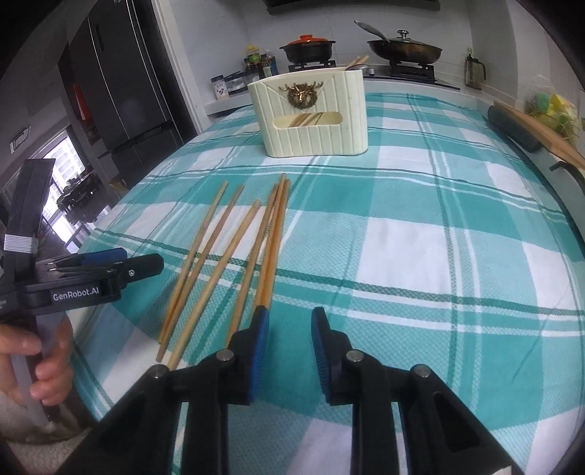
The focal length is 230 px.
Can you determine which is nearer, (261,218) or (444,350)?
(444,350)

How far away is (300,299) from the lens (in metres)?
0.160

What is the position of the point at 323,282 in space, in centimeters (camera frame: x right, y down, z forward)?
(2.6, 2.2, 16.6)

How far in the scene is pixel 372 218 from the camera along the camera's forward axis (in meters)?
0.199

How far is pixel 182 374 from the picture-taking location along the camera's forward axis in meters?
0.068

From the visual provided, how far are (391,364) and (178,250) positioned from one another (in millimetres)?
229

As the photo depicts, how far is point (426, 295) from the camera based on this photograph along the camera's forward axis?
0.453 feet

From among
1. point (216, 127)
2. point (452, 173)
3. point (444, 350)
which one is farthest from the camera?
point (216, 127)

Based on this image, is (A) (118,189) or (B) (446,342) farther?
(A) (118,189)

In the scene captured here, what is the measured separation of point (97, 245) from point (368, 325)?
433 mm

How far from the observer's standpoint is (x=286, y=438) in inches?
3.80

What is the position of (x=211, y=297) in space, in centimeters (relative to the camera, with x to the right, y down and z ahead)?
(-6.4, 3.7, 17.5)

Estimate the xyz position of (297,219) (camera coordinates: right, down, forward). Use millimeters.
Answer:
(9, -33, 220)

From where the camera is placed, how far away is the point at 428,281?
0.145 metres

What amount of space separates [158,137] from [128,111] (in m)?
0.285

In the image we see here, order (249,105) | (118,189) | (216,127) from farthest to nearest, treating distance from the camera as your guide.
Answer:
(118,189) → (249,105) → (216,127)

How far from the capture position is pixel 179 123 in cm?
78.1

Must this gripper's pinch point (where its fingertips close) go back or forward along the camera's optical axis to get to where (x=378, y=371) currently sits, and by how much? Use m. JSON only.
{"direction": "back", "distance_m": 0.063}

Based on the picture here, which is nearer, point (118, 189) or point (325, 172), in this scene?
point (325, 172)

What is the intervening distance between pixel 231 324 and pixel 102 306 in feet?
0.610

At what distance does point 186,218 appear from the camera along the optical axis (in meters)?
0.268

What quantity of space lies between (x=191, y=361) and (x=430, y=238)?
0.218m

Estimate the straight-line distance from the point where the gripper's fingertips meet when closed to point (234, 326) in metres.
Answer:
0.049

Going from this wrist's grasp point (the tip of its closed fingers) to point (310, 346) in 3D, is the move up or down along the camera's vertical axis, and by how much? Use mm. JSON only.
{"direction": "down", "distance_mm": 23}

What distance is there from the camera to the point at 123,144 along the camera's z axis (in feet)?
3.292

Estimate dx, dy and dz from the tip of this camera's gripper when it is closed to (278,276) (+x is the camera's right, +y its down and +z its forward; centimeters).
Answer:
(-0.9, -1.8, 4.9)

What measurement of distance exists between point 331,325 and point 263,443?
3.52 inches
